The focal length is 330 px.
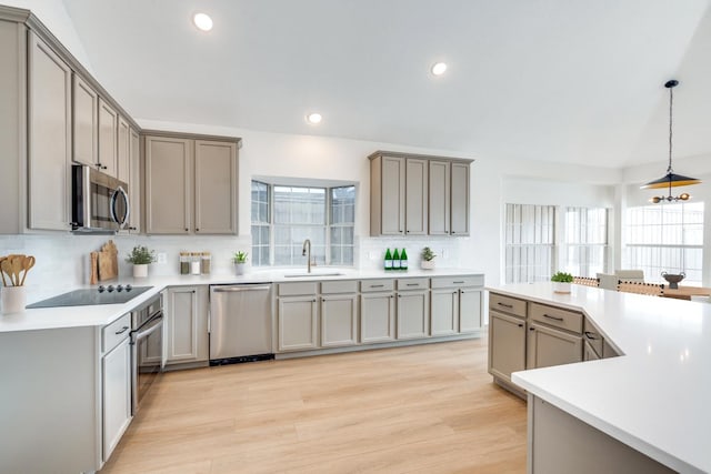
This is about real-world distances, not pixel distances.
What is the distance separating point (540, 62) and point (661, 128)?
2798 mm

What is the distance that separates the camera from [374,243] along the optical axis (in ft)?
15.3

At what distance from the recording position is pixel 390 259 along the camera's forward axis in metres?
4.65

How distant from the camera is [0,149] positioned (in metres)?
1.73

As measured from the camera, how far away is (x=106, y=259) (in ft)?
10.9

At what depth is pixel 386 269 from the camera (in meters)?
4.61

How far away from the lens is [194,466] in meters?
2.01

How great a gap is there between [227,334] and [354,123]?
2.94m

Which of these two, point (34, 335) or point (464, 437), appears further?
point (464, 437)

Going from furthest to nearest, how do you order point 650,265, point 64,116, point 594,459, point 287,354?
point 650,265, point 287,354, point 64,116, point 594,459

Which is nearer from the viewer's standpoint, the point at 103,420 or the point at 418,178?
the point at 103,420

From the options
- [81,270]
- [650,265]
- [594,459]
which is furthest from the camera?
[650,265]

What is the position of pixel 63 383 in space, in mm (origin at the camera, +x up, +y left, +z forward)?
(-795, 1581, 1812)

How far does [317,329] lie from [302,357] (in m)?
0.36

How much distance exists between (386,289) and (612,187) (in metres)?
5.43

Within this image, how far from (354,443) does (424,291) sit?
90.5 inches

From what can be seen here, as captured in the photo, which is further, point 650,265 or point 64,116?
point 650,265

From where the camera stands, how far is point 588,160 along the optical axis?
5.74 m

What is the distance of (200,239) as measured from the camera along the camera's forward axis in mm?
3920

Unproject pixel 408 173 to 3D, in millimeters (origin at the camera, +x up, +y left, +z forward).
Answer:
(843, -703, 4453)

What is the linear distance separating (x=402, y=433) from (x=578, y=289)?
1.93 metres

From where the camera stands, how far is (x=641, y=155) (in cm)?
566

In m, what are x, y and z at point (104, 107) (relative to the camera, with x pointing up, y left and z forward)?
(1.02, 1.97, 2.63)
